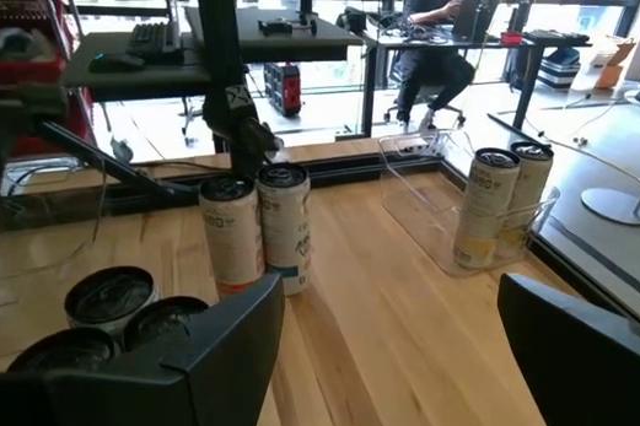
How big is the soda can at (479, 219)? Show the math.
Physical span ~ 16.2 cm
Edges: (465, 267), (500, 150)
Span in the image = sqrt((500 - 465)**2 + (267 - 150)**2) = 122 px
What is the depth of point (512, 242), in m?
0.551
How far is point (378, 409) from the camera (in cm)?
37.8
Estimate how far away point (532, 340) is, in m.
0.089
